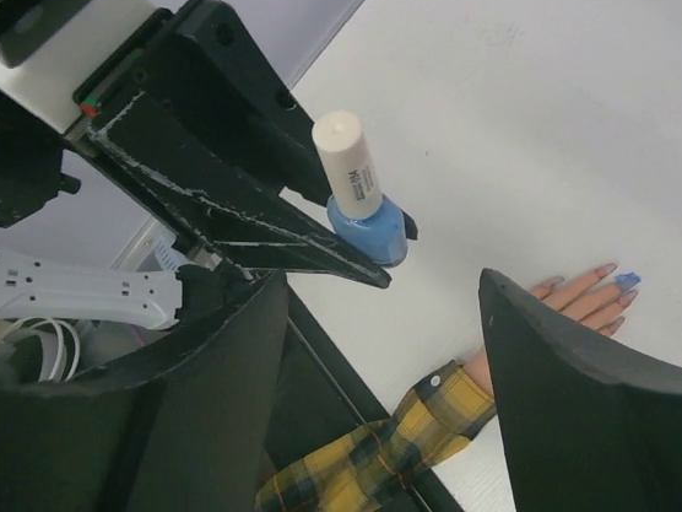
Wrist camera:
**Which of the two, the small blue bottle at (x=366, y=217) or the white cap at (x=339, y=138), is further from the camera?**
The small blue bottle

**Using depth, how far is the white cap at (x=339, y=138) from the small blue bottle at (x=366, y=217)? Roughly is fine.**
0.04 m

